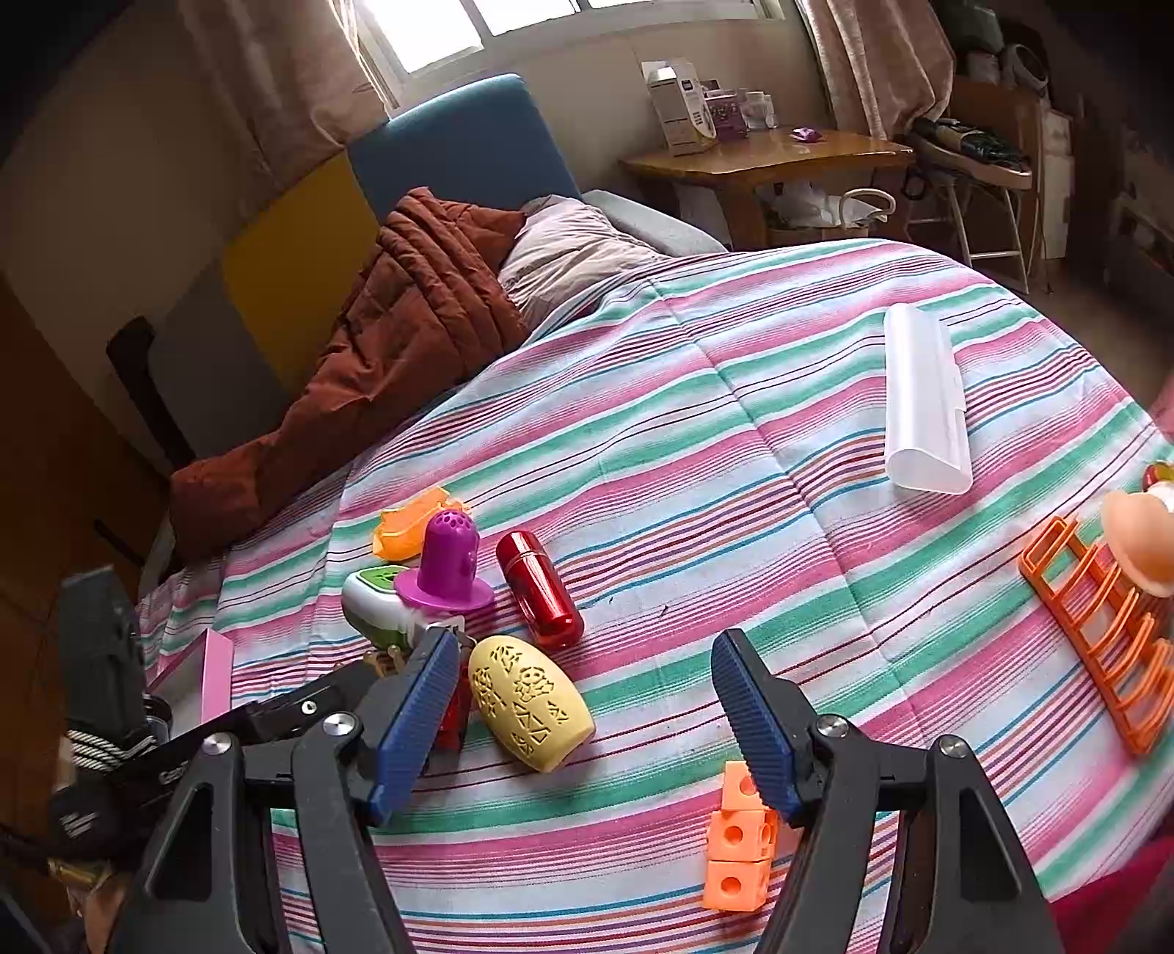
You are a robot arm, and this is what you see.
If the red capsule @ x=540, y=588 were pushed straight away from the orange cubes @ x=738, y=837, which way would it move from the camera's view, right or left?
left

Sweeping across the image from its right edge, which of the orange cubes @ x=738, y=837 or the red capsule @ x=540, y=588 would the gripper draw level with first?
the orange cubes

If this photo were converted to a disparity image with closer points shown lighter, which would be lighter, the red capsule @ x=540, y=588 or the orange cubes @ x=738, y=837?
the orange cubes

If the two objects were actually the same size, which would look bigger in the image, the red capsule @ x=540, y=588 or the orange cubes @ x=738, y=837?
the orange cubes

